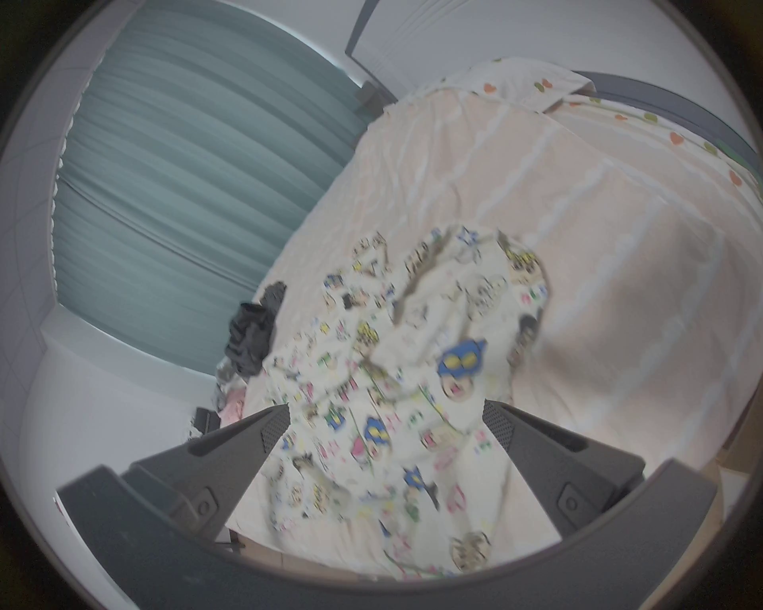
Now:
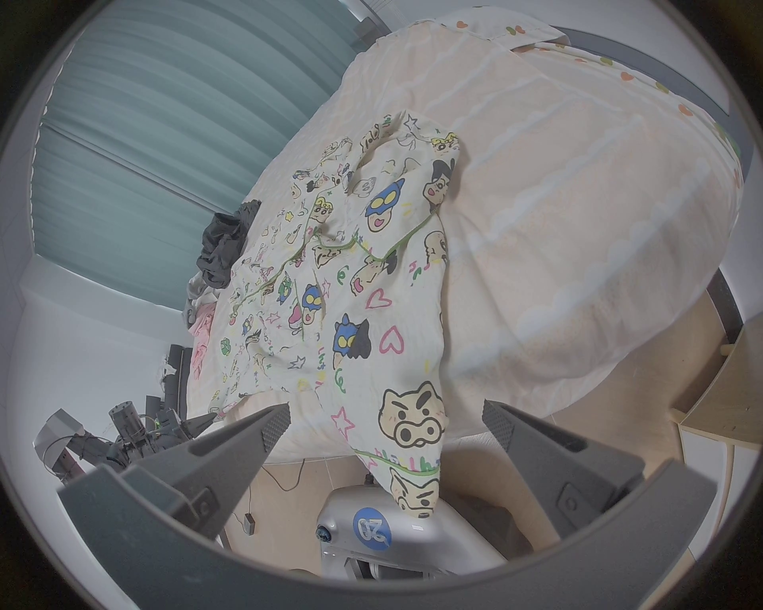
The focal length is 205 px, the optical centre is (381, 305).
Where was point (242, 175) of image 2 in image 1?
[259, 245]
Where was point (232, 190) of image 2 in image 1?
[250, 259]
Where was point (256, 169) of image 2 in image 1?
[273, 239]
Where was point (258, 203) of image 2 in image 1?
[283, 286]
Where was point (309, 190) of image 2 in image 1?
[346, 306]
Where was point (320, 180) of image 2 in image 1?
[358, 295]
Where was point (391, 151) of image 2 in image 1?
[449, 281]
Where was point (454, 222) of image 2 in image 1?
[544, 402]
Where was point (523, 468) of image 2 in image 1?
on the gripper
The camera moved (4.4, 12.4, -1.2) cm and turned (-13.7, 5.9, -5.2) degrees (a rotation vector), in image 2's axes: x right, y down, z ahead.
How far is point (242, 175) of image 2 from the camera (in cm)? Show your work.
Match in image 1: (259, 245)
Lens distortion: too large to triangulate
Estimated depth ≈ 121.6 cm
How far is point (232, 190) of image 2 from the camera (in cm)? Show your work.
Match in image 1: (250, 259)
Lens distortion: too large to triangulate
Estimated depth ≈ 126.9 cm
